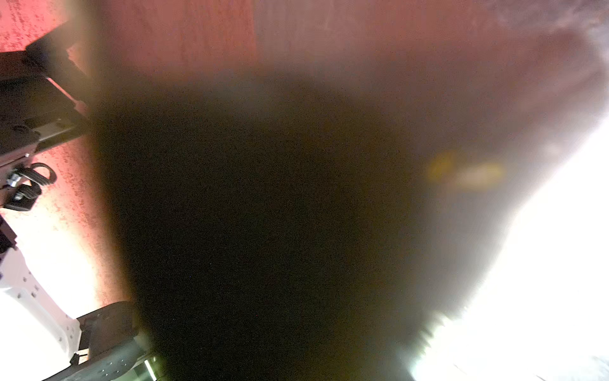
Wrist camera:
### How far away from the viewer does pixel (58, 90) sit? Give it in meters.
0.201 m

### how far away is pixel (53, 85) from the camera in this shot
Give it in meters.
0.199 m

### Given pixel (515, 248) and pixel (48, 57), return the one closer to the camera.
pixel (515, 248)

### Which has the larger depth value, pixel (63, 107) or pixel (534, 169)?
pixel (63, 107)

